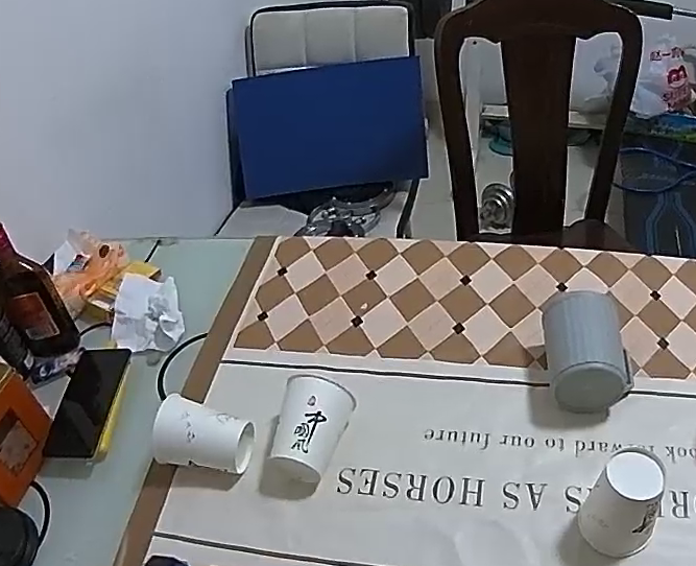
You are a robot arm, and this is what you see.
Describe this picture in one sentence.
A cluttered table with a patterned cover holds several paper cups, a grey mug, a phone and a bottle, with two chairs behind it.
Is the plain white paper cup near (202, 431) further away from the camera than pixel (396, 288)? Reply YES or NO.
NO
Looking at this photo, would you say the dark wooden chair near (536, 113) is nearer to the camera than pixel (400, 385)? Reply YES or NO.
NO
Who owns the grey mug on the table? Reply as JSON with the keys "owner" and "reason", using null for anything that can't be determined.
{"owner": null, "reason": "The photo can't tell who owns the mug."}
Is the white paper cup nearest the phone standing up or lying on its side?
Lying on its side
